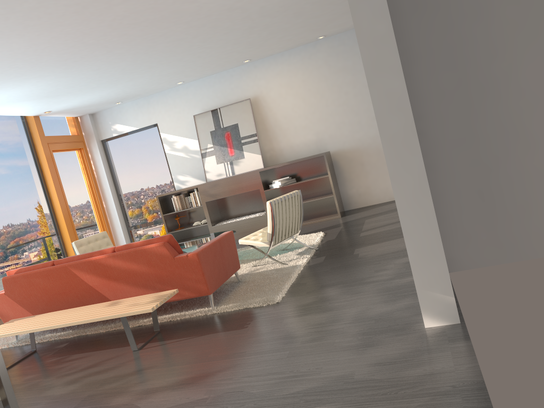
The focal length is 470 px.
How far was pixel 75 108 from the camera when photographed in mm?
8897

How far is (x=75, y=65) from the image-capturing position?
6.25 meters

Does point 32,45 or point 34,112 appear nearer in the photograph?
point 32,45

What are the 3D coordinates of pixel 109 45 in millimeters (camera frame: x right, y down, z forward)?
(-2007, -1897, 5807)

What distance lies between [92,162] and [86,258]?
5.75 m

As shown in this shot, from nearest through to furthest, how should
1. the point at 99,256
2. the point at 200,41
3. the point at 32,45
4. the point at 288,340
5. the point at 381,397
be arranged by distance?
the point at 381,397 → the point at 288,340 → the point at 99,256 → the point at 32,45 → the point at 200,41

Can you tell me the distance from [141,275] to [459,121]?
323 centimetres

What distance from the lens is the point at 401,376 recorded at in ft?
8.38

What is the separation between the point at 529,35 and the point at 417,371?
8.75 ft

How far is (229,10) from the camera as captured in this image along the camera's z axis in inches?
222

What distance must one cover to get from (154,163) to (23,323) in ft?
18.2

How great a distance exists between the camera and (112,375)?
12.0 ft

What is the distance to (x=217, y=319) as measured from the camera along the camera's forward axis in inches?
172

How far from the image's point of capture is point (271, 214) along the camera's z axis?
5.58 m

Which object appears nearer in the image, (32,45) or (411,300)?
(411,300)

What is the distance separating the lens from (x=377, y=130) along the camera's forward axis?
8498 millimetres

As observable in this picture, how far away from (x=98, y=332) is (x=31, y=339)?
0.67m

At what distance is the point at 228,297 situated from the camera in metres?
4.86

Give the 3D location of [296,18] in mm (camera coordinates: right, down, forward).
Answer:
(353, -2594, 6732)

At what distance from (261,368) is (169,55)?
5236mm

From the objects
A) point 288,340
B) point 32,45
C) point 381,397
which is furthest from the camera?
point 32,45

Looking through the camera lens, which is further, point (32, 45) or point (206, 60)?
point (206, 60)

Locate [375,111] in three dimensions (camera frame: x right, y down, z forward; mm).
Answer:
(645, -549, 2939)
